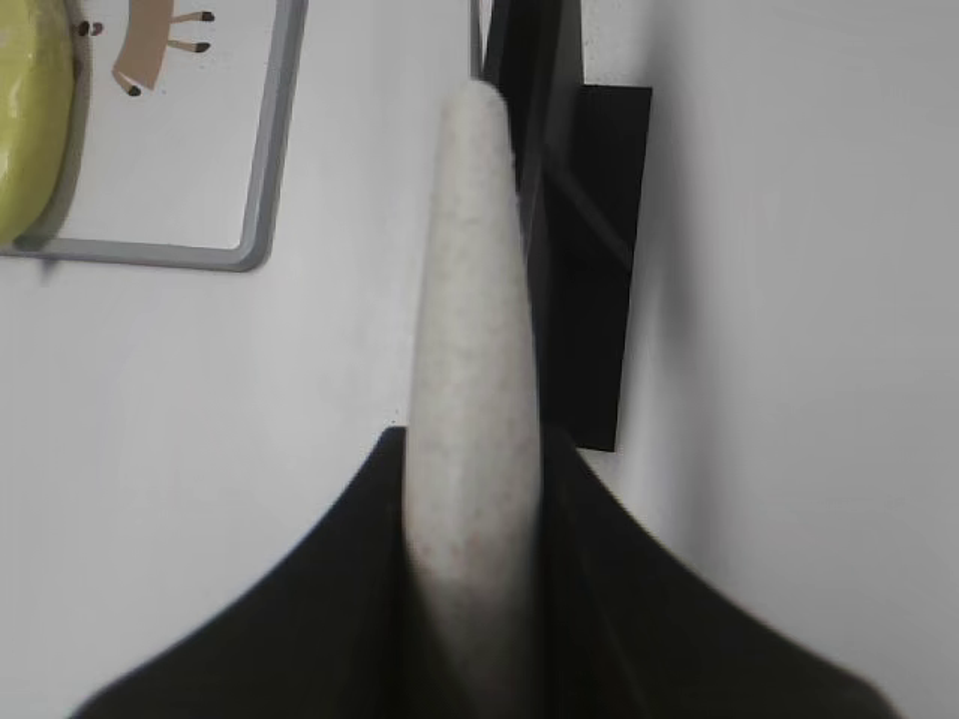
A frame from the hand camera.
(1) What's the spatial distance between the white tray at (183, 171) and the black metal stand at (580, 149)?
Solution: That's roughly 0.183 m.
